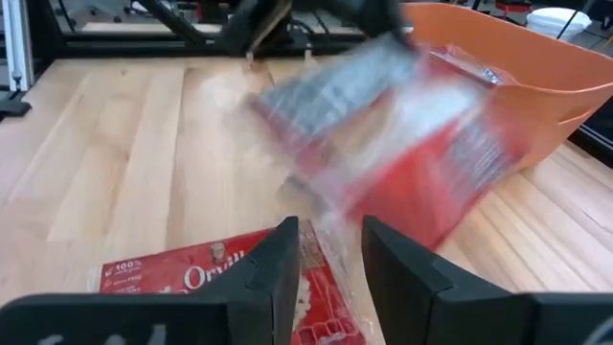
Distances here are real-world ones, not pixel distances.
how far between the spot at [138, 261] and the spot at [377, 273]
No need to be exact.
213 mm
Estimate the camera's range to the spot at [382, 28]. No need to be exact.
182 mm
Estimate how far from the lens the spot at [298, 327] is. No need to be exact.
212 mm
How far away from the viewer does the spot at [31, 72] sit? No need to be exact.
418 mm
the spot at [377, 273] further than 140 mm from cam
No
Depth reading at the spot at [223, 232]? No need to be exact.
268 mm
